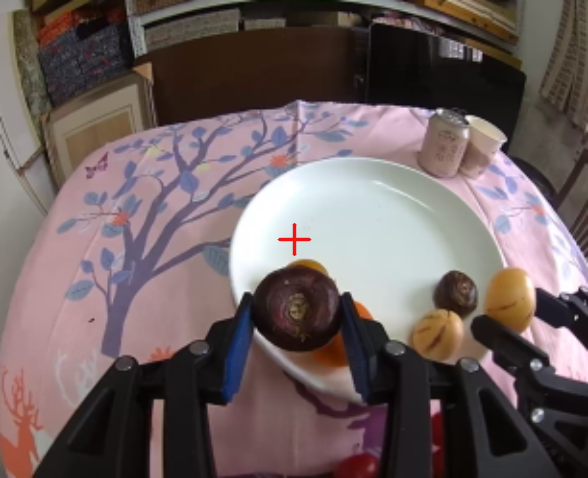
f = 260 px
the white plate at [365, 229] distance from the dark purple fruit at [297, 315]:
169mm
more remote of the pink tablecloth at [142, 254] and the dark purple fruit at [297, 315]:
the pink tablecloth
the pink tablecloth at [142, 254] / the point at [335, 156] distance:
280mm
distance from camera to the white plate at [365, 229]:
254mm
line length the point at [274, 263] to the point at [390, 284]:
106mm
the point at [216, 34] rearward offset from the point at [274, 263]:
483mm
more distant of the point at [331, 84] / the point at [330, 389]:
the point at [331, 84]
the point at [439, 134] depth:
281mm
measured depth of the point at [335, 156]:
344mm
